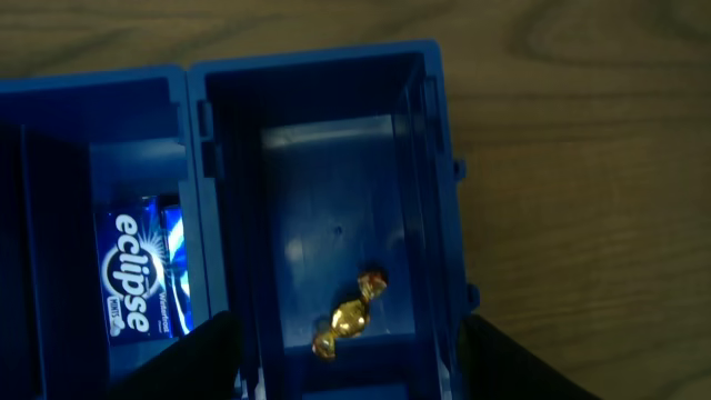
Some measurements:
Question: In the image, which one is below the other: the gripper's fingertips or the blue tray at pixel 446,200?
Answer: the gripper's fingertips

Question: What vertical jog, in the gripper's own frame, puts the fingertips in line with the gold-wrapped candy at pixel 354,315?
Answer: down: 8.3 cm

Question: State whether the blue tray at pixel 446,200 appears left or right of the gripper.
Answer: right

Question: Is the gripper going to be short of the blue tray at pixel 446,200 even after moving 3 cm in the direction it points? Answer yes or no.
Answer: yes

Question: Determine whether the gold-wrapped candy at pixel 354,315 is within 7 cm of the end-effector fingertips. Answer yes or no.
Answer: no

